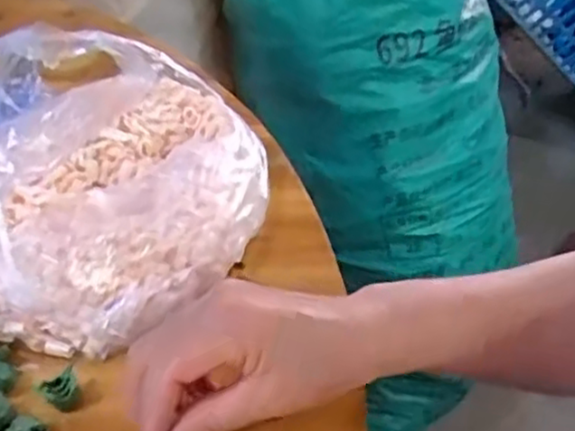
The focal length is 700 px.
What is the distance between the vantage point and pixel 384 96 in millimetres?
842

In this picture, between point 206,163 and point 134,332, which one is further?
point 206,163

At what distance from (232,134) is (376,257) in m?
0.539

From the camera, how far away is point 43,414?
0.350 meters

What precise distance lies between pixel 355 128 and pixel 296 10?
15.3cm

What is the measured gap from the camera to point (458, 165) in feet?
3.002

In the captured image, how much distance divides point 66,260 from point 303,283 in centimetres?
13.4

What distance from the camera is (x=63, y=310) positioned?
36.8 cm

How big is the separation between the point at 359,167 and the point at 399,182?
5.9 cm

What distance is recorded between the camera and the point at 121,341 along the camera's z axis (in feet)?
1.223

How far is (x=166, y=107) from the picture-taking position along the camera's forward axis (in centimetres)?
48.4

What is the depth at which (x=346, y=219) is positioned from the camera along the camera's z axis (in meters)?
0.924

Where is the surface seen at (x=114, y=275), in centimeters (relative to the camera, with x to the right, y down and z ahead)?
(-9.1, 3.2, 37.7)

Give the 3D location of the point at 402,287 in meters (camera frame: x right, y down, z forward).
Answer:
(0.059, 0.037, 0.353)

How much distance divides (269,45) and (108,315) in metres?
0.537

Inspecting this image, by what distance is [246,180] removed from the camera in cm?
44.3

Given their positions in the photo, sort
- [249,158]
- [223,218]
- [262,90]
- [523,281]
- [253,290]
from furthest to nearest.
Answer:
1. [262,90]
2. [249,158]
3. [223,218]
4. [523,281]
5. [253,290]

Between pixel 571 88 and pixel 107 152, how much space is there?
1.464 meters

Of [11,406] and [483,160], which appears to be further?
[483,160]

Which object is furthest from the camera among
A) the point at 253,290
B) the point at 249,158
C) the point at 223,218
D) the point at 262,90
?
the point at 262,90

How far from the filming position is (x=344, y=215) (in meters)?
0.921

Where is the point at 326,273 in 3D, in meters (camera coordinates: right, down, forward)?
(0.024, 0.036, 0.425)

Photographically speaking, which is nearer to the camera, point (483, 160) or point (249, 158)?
point (249, 158)
